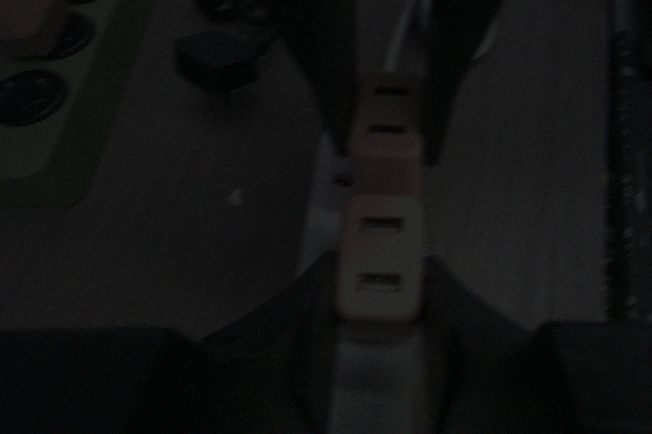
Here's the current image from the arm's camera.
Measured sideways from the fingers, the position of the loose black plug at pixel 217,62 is 3.2in left.
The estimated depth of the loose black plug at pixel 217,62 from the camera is 8.2in.
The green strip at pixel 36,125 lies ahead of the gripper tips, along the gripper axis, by 3.2in.
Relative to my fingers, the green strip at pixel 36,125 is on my left.
